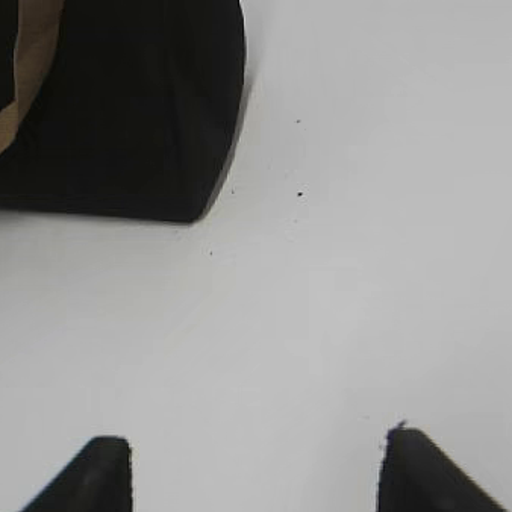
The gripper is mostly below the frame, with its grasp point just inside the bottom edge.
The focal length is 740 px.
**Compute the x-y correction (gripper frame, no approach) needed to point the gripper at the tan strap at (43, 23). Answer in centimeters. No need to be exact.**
To line the gripper up with the tan strap at (43, 23) in its own frame, it should move 10 centimeters to the left and 6 centimeters up.

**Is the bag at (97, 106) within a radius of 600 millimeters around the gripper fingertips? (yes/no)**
yes

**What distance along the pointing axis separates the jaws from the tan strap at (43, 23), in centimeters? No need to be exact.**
The tan strap at (43, 23): 32 centimeters.

